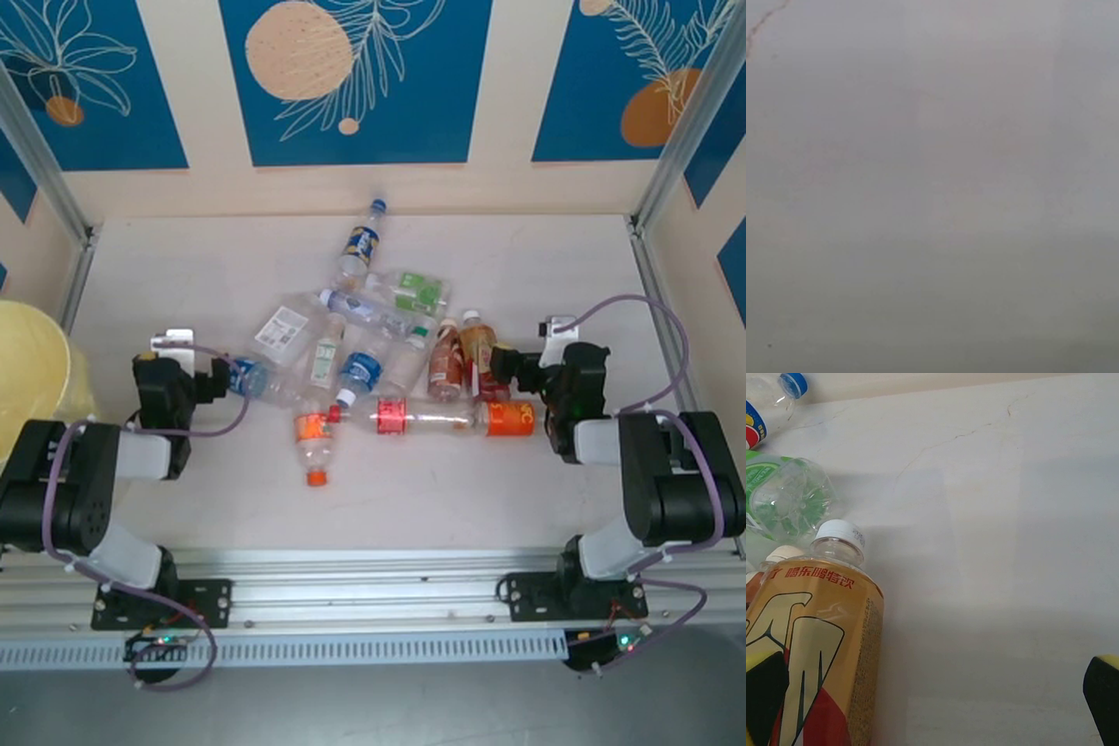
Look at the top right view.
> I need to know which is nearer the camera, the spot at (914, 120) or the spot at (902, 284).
The spot at (902, 284)
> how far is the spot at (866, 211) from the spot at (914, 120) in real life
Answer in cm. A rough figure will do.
~3 centimeters
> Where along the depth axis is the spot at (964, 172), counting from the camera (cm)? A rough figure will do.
~20 centimeters
